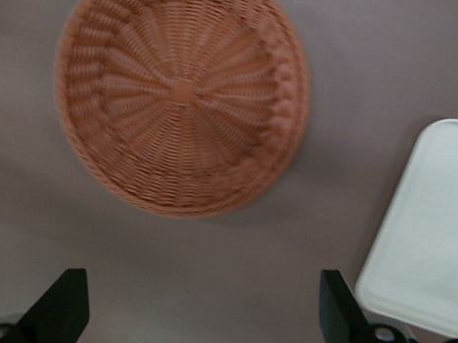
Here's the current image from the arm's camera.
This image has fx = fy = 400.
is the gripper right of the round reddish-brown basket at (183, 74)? Yes
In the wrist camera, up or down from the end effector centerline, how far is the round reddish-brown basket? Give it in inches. 3.5 up
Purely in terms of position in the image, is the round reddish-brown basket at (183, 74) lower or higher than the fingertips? Higher
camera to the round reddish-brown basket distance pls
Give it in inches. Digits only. 18.6
